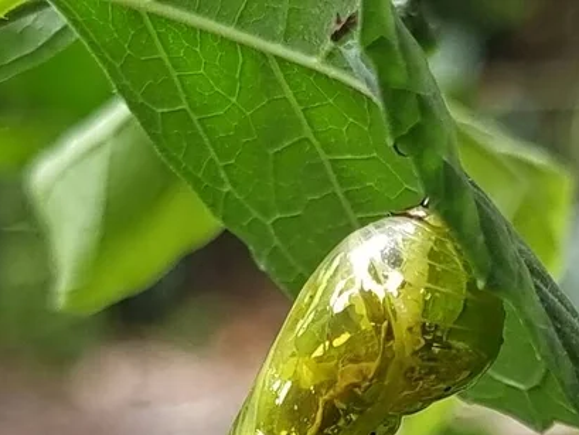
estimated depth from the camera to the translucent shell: 10.7 centimeters
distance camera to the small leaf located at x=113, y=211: 15.1 centimeters
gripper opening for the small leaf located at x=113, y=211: 1.4 centimeters
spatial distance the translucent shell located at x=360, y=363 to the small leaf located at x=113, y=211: 4.8 centimeters
